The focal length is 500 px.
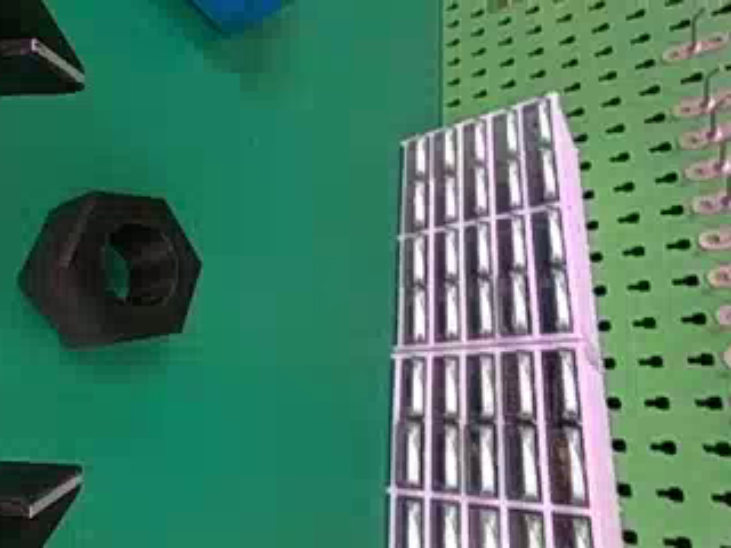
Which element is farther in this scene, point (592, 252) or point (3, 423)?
point (592, 252)

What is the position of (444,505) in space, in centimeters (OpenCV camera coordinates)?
(8.5, 25.4, 54.4)

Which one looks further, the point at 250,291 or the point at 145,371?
the point at 250,291

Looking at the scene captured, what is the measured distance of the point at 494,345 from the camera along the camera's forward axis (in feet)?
1.898

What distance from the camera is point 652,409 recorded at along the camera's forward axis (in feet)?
2.014

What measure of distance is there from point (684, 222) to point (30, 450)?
2.444ft

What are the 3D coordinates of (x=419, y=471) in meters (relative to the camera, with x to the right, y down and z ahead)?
(0.060, 0.226, 0.568)

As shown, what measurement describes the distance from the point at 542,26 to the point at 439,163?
39.8cm

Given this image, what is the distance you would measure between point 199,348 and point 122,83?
0.203m

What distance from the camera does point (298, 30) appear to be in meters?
0.552

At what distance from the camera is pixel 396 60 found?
0.795 m

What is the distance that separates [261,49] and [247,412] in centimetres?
35.3

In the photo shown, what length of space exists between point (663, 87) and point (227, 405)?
750 millimetres

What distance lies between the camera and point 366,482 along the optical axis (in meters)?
0.554

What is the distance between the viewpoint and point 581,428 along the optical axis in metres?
0.502

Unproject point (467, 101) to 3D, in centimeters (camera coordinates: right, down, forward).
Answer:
(18.5, -31.8, 92.7)

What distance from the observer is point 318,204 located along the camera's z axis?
21.43 inches

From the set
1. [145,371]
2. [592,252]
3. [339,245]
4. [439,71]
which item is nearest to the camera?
[145,371]

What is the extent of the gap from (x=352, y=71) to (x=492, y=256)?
304mm

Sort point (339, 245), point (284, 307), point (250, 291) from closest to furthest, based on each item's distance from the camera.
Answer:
point (250, 291), point (284, 307), point (339, 245)

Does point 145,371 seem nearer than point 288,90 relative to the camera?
Yes

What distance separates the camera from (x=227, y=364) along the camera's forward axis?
39.7cm

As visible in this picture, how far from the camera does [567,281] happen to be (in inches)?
22.26
